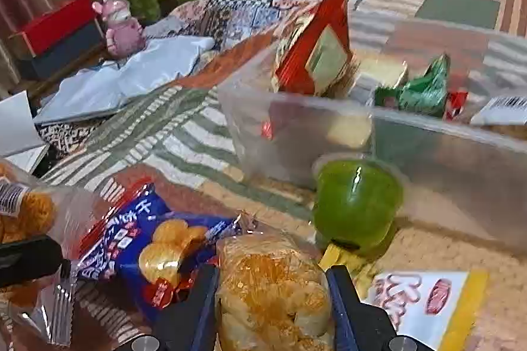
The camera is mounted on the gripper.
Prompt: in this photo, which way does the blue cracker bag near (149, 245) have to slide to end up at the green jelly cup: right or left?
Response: right

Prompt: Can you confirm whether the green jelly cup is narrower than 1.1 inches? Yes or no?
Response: no

